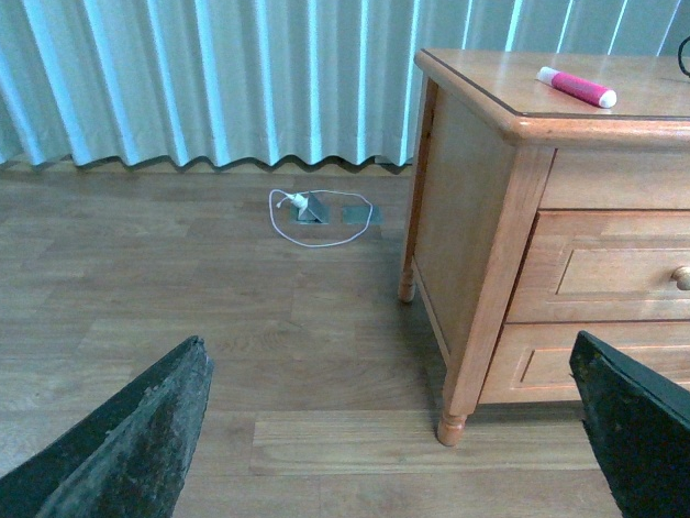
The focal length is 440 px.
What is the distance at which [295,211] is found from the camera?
1.322m

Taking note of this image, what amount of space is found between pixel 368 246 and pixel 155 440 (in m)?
1.093

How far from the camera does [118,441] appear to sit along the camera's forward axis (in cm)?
6.8

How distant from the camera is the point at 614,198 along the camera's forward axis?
16.99 inches

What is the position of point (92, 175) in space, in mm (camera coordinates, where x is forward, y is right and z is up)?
(1494, -866, 287)

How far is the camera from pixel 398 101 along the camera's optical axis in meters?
1.462

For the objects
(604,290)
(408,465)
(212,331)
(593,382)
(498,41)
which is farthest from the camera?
(498,41)

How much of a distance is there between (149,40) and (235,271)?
815mm

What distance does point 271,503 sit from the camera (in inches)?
23.13

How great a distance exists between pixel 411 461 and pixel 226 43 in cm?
128.4

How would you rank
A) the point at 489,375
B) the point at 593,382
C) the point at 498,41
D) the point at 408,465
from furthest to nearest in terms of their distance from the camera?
the point at 498,41, the point at 408,465, the point at 489,375, the point at 593,382

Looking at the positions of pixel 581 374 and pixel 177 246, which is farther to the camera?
pixel 177 246

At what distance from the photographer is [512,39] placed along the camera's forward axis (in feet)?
4.226

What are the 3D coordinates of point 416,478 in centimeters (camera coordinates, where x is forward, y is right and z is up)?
(62.3, 10.4, -31.6)

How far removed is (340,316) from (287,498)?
15.75 inches

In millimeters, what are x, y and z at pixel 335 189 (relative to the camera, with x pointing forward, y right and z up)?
(1467, -31, 230)

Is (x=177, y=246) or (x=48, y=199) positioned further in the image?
(x=48, y=199)

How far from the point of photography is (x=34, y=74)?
1.391 metres

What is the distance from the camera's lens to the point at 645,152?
402 mm

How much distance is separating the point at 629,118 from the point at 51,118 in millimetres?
1692

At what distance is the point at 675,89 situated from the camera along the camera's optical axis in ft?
1.646

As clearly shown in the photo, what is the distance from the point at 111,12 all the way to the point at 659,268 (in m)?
1.514

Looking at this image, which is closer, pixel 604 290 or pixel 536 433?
pixel 604 290
